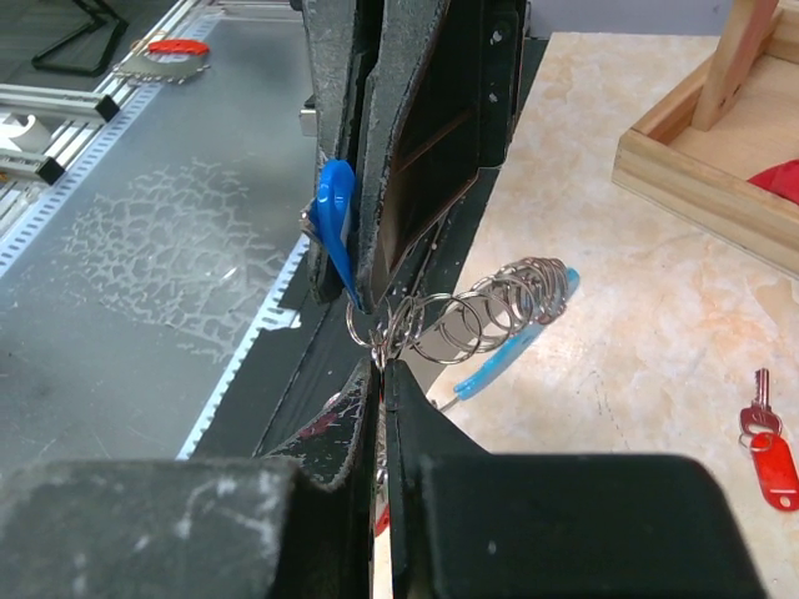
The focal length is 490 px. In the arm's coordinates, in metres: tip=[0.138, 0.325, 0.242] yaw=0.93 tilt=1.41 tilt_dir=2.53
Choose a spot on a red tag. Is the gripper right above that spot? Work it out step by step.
Red tag: pixel (772, 456)
Going straight down, the gripper lands at: (387, 369)
Error right in the image ≈ 0.213 m
Error up in the image ≈ 0.018 m (measured in the arm's xy plane; from this camera angle, the point appears below the landing spot)
Image right, in the arm's axes = (cos(yaw), sin(yaw)) = (cos(0.93), sin(0.93)) = (0.598, 0.802)
Image up, in the arm's axes = (-sin(yaw), cos(yaw)) = (-0.802, 0.598)
Move = error right * image right + error up * image up = 0.213 * (0.598, 0.802) + 0.018 * (-0.802, 0.598) = (0.113, 0.182) m
Target = tip + move = (0.138, 0.325) + (0.113, 0.182) = (0.251, 0.507) m
Distance to move = sqrt(0.113^2 + 0.182^2) = 0.214 m
Lined up (within 0.02 m)? 0.214 >= 0.02, so no
